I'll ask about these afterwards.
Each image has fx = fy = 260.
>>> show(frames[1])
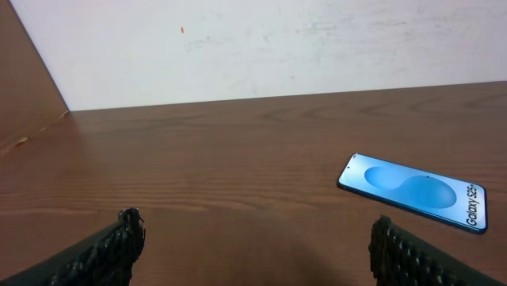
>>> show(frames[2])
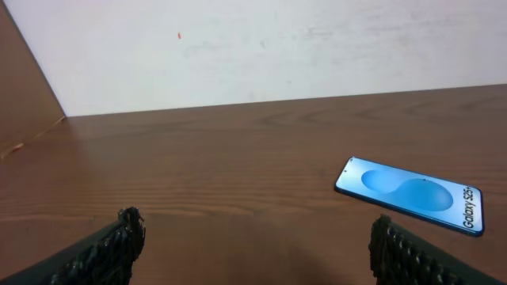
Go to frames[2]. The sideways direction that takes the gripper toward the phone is right.
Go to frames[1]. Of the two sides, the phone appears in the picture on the right.
